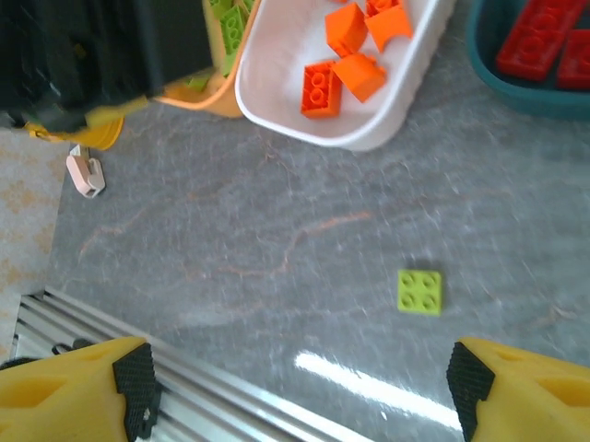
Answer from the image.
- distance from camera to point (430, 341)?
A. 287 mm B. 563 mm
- A
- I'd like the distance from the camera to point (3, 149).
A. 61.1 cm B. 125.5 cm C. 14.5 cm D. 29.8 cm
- A
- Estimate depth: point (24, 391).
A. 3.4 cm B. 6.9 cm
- B
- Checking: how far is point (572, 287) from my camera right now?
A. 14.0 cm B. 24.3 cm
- B
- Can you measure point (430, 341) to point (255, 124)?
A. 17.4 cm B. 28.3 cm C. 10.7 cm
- B
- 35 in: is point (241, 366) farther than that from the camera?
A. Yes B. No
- B
